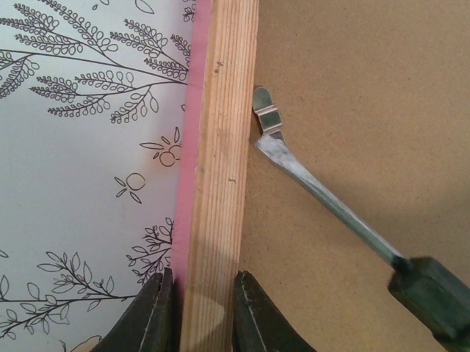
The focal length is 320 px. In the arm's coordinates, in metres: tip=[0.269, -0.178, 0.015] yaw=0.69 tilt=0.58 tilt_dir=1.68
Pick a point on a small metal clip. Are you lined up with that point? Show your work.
Small metal clip: pixel (266, 114)
Going straight down, the gripper lands at: (201, 289)
Gap right in the picture ~ 0.023 m
Gap up in the picture ~ 0.054 m
Picture right, in the arm's axes = (cos(yaw), sin(yaw)) = (cos(0.69), sin(0.69)) = (0.771, 0.637)
Picture up, in the arm's axes = (-sin(yaw), cos(yaw)) = (-0.637, 0.771)
Move = gap right * picture right + gap up * picture up = 0.023 * (0.771, 0.637) + 0.054 * (-0.637, 0.771) = (-0.017, 0.056) m
New position = tip + move = (0.269, -0.178) + (-0.017, 0.056) = (0.252, -0.122) m
Distance to move = sqrt((-0.017)**2 + 0.056**2) = 0.059 m
Lined up (within 0.02 m)? 0.059 >= 0.02, so no
